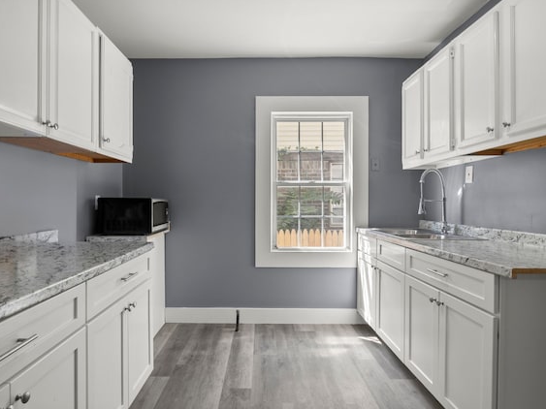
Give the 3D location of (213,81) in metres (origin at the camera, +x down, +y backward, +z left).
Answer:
(-1.20, -3.43, 0.58)

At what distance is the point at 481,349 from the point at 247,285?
221 centimetres

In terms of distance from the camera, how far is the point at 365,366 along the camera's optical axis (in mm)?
2536

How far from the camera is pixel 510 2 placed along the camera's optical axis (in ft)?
5.99

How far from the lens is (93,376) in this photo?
1.33 metres

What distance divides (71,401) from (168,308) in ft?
7.45

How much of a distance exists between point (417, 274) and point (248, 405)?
4.15 ft

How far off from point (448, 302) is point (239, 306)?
208cm

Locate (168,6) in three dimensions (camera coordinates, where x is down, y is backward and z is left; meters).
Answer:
(-1.44, -2.54, 0.76)

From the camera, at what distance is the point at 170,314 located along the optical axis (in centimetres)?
339

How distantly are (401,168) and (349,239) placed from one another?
0.86 meters

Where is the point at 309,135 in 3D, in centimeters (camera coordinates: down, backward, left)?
(-69, -353, -36)

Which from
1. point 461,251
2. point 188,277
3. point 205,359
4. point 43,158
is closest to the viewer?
point 461,251

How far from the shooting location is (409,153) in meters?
3.02

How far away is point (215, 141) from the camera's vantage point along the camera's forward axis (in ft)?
11.2

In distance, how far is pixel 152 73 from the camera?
3.42m

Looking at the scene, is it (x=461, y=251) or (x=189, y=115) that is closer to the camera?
(x=461, y=251)

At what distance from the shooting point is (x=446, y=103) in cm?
241

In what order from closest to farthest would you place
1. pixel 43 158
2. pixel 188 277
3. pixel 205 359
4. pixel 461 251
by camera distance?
pixel 461 251 → pixel 43 158 → pixel 205 359 → pixel 188 277

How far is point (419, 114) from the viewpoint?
2.82 metres

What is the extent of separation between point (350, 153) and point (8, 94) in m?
2.79

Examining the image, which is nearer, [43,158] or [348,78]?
[43,158]

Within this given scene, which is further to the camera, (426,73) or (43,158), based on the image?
(426,73)
